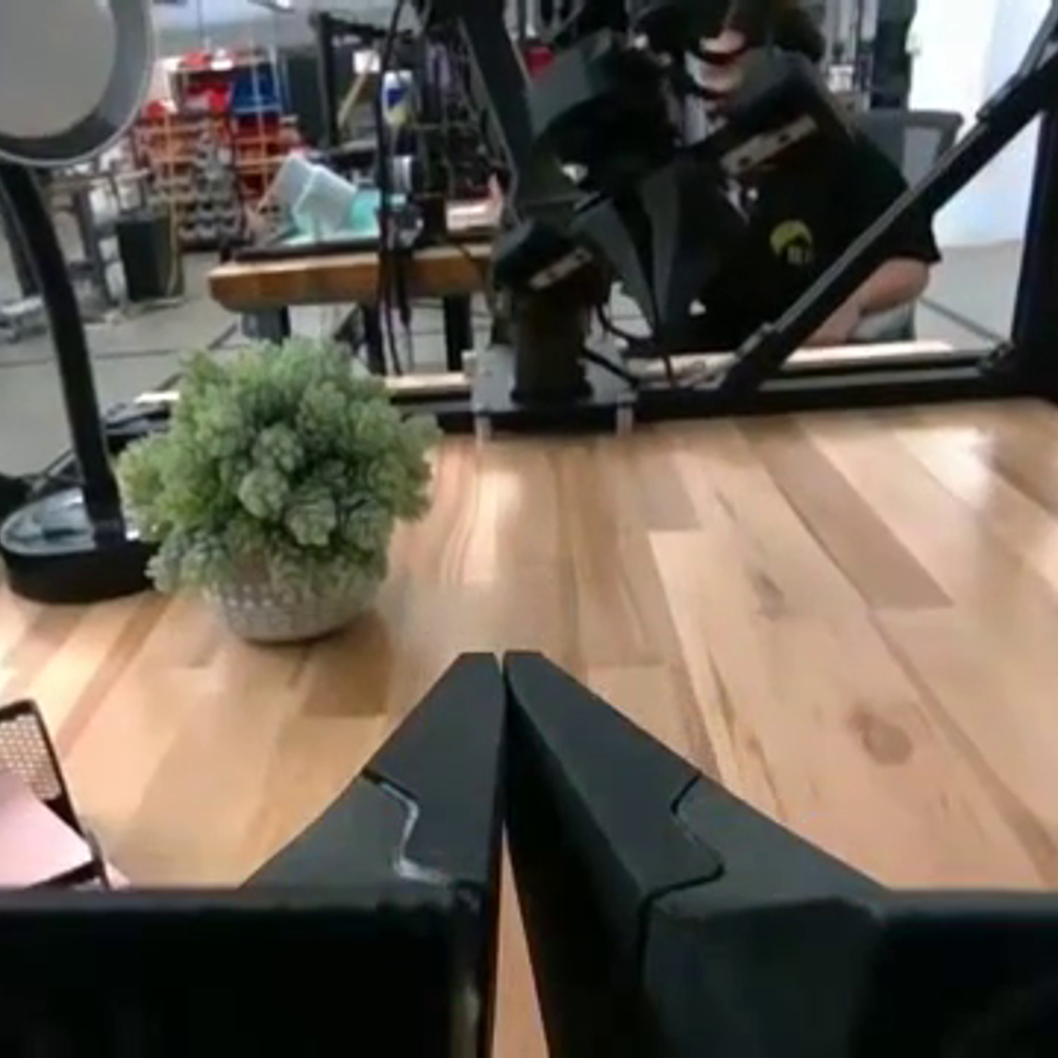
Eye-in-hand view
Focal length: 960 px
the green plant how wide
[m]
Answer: My estimate is 0.145 m.
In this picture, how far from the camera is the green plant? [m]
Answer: The green plant sits about 0.395 m away.
